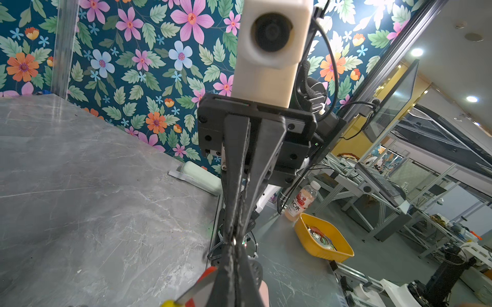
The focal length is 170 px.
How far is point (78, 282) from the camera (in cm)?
29.2
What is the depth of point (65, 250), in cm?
31.5
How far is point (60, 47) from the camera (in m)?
0.61
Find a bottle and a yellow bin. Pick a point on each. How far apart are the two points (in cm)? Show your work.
Bottle: at (306, 196), depth: about 74.0 cm
Yellow bin: at (344, 252), depth: about 72.8 cm
Offset across the image: about 26.8 cm
Depth offset = 74.0 - 72.8 = 1.2 cm
Distance = sqrt(offset across the image^2 + depth offset^2) = sqrt(26.8^2 + 1.2^2) = 26.8 cm
